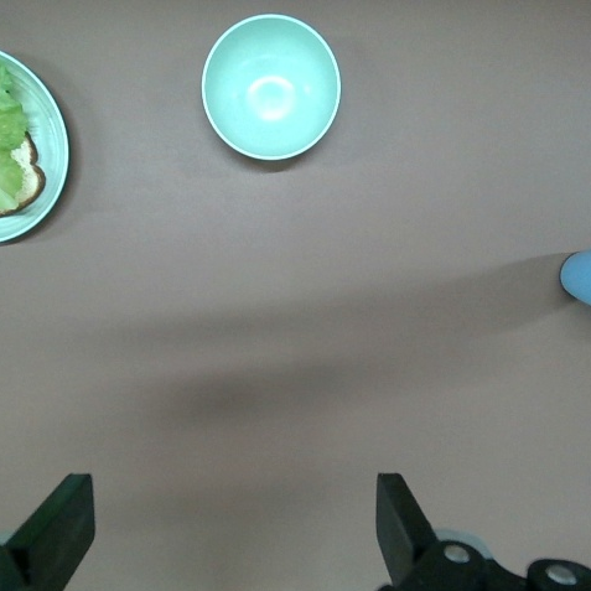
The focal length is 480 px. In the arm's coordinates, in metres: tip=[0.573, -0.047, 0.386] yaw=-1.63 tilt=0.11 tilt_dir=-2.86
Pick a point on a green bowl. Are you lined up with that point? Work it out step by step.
Green bowl: pixel (273, 88)
Going straight down, the gripper lands at: (244, 291)
Error right in the picture ≈ 0.037 m
Error up in the picture ≈ 0.217 m
Picture right, in the arm's axes = (cos(yaw), sin(yaw)) = (cos(-1.63), sin(-1.63)) = (-0.059, -0.998)
Picture up, in the arm's axes = (-sin(yaw), cos(yaw)) = (0.998, -0.059)
Move = error right × picture right + error up × picture up = 0.037 × (-0.059, -0.998) + 0.217 × (0.998, -0.059) = (0.214, -0.050) m
Target = tip + move = (0.573, -0.047) + (0.214, -0.050) = (0.787, -0.097) m
Distance to move = √(0.214² + (-0.050)²) = 0.220 m
Lined up (within 0.02 m)? 0.220 ≥ 0.02, so no
